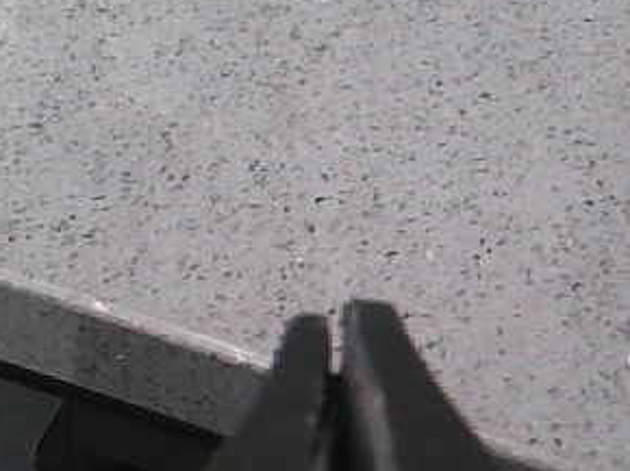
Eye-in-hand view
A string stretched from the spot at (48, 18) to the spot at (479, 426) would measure 20 centimetres.
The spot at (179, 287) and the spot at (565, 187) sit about 11 centimetres from each other.
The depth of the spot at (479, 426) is 24 centimetres.
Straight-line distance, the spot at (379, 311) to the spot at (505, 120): 20 centimetres.
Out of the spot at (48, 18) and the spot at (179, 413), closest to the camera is the spot at (179, 413).
